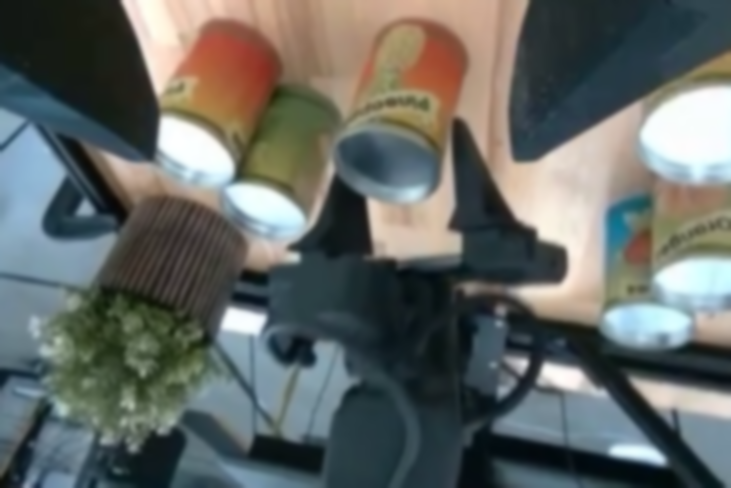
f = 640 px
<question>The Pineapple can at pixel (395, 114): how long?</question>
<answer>116 millimeters.</answer>
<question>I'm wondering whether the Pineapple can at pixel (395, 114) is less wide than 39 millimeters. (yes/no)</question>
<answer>No.</answer>
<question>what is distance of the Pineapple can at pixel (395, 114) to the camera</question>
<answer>359 millimeters.</answer>
